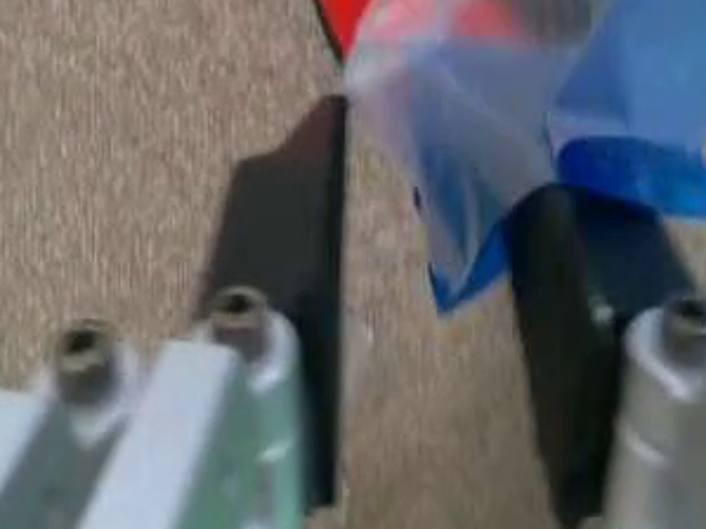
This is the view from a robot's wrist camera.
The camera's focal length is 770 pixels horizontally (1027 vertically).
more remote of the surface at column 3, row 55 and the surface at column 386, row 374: The surface at column 386, row 374
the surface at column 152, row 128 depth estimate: 35 cm
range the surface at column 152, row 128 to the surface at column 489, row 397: 20 cm
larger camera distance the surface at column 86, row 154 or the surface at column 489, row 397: The surface at column 489, row 397
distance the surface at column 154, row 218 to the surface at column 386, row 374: 13 cm
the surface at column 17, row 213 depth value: 33 cm
